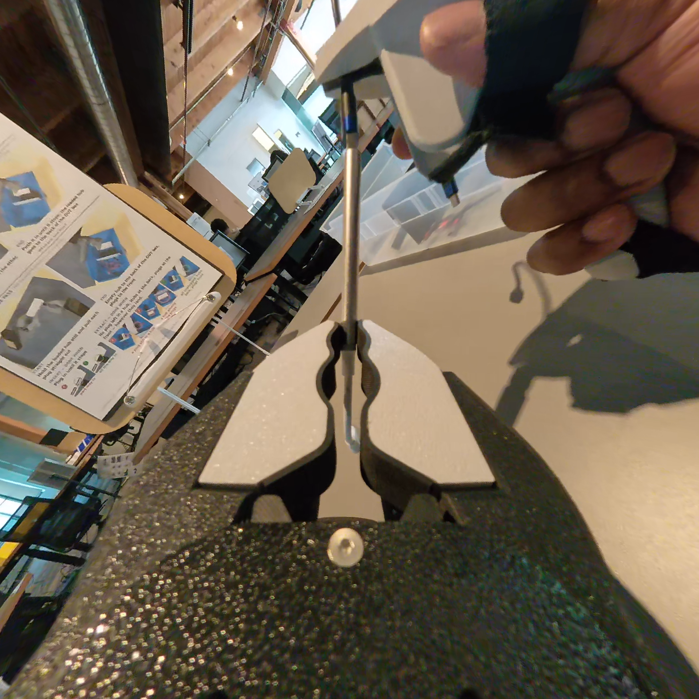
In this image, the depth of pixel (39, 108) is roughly 309.9 centimetres.
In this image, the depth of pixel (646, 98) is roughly 8.9 centimetres.
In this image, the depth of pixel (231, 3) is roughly 480.3 centimetres.
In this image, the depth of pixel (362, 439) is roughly 7.2 centimetres.
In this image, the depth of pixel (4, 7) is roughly 216.4 centimetres.
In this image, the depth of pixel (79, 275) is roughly 42.8 centimetres.
